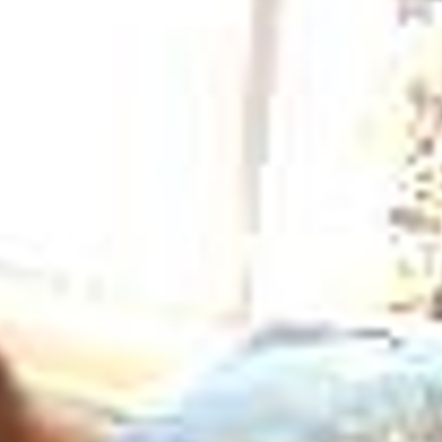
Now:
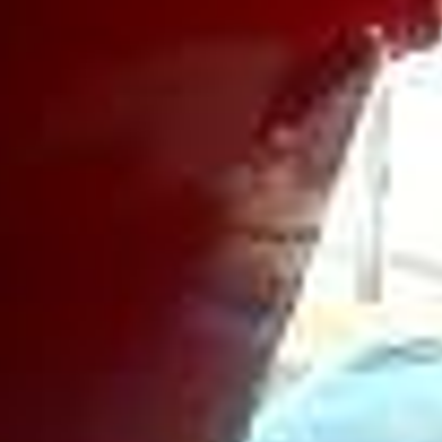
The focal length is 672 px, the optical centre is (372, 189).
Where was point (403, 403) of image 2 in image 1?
[294, 374]
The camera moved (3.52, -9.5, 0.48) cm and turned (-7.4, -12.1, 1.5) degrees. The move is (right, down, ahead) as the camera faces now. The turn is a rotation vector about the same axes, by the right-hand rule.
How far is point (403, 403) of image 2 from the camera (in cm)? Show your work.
In image 1: (294, 374)
Lens distortion: too large to triangulate
Depth ~ 51.8 cm
